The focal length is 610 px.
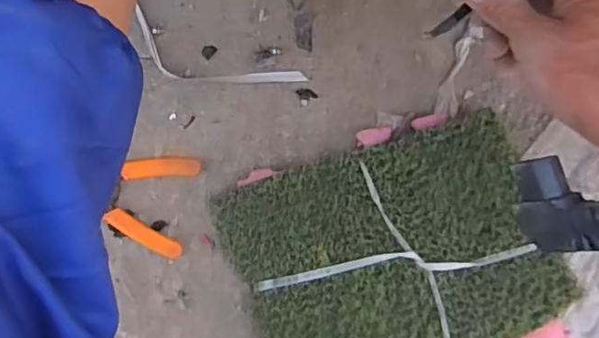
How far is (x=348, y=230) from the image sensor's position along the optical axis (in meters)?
0.628

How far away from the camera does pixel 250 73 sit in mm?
657

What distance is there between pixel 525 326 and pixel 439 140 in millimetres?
190

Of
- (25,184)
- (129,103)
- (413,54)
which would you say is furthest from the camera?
(413,54)

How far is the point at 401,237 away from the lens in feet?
2.090

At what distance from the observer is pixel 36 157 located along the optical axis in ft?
0.702

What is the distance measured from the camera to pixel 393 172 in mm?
641

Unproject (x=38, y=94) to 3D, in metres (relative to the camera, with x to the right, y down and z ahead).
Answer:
(-0.097, -0.027, 0.210)

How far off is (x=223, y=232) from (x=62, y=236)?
0.408 meters

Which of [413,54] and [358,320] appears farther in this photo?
[413,54]

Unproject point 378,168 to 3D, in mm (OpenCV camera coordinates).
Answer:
(74, -2, 640)

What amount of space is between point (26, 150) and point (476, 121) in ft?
1.727

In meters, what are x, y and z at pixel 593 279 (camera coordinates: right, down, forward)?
(0.290, 0.109, 0.719)

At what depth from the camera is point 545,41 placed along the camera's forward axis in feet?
1.295

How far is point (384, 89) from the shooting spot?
26.96 inches

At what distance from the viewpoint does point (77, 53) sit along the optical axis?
0.723 ft

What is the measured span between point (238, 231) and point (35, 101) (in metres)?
0.416

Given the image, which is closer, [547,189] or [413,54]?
[547,189]

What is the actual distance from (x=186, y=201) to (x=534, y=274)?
13.54 inches

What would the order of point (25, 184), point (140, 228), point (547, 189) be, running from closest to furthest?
point (25, 184) → point (547, 189) → point (140, 228)

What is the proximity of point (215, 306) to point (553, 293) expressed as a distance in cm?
32.5

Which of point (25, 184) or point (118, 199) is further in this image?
point (118, 199)

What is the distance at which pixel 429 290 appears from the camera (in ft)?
2.094
